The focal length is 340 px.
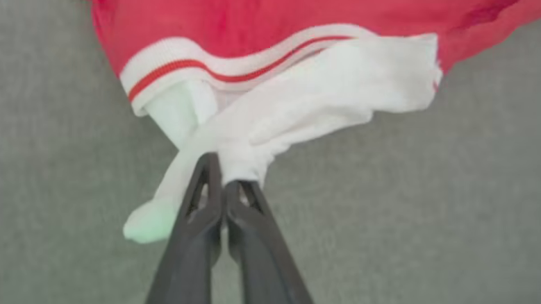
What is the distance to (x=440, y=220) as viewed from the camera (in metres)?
0.201

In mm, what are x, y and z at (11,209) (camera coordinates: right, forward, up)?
(-125, 155, -29)

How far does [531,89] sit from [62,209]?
284mm

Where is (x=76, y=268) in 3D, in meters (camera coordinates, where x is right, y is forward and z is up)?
(-0.091, 0.157, -0.055)

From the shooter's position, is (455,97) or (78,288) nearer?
(78,288)

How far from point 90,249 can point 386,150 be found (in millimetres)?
161

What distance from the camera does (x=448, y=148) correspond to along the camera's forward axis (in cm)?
20.9

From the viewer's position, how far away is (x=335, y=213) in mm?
188

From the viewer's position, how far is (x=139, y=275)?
163 mm

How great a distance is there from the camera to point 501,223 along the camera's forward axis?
0.687 ft

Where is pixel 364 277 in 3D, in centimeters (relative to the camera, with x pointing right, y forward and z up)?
(4.6, 18.7, -6.2)

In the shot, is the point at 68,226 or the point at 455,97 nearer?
the point at 68,226

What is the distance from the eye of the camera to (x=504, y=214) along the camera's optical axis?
0.211 m

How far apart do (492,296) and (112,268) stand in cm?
19.5

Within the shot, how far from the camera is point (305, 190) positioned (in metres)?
0.187

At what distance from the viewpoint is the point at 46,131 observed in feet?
0.537

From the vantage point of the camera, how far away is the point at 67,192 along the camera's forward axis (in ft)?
0.529

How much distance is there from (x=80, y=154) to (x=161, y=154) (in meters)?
0.041

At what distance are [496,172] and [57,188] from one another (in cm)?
23.9

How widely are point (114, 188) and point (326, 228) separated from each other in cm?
10.9
